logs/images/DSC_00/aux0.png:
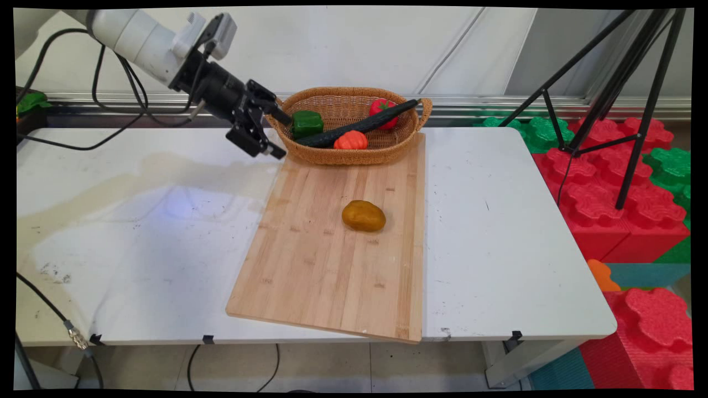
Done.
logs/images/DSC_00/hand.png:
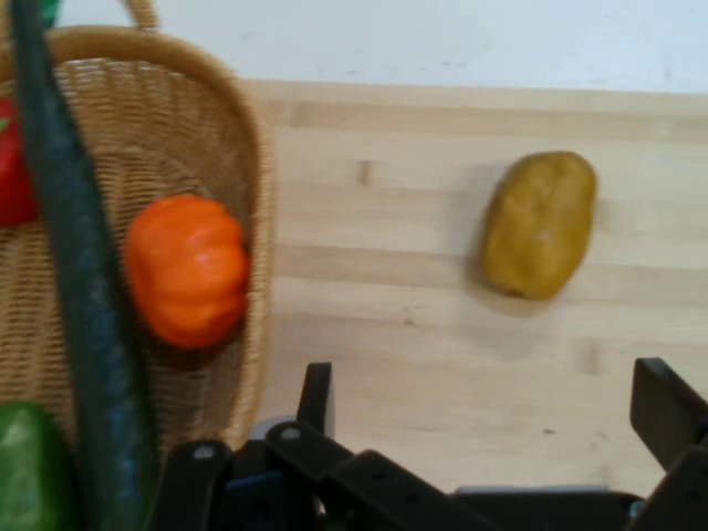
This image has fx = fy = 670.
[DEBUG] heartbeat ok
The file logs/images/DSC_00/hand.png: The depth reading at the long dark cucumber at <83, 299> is 360 mm.
